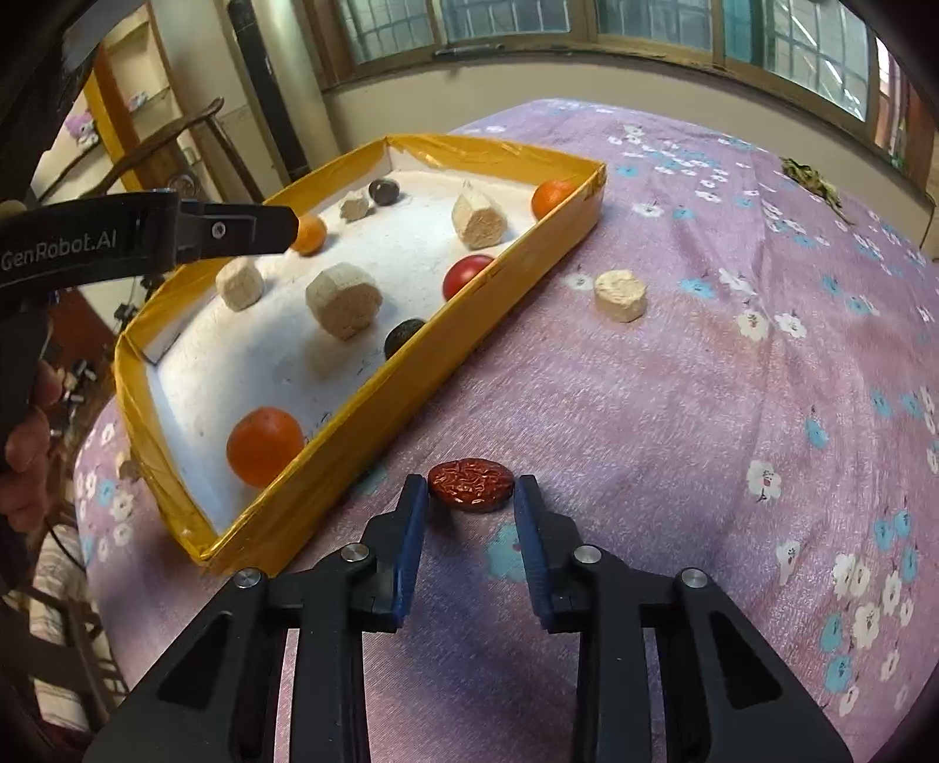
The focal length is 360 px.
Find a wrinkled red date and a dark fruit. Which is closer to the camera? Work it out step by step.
Wrinkled red date: pixel (477, 486), depth ≈ 11.8 cm
Dark fruit: pixel (402, 327), depth ≈ 15.6 cm
Depths: 11.8 < 15.6
Closer: wrinkled red date
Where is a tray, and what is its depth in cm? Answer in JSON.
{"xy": [193, 364], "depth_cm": 19.6}
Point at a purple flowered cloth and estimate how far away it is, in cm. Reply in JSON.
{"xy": [748, 433], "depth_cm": 12.1}
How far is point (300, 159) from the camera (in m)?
1.345
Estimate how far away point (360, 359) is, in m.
0.176
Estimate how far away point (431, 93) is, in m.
1.143
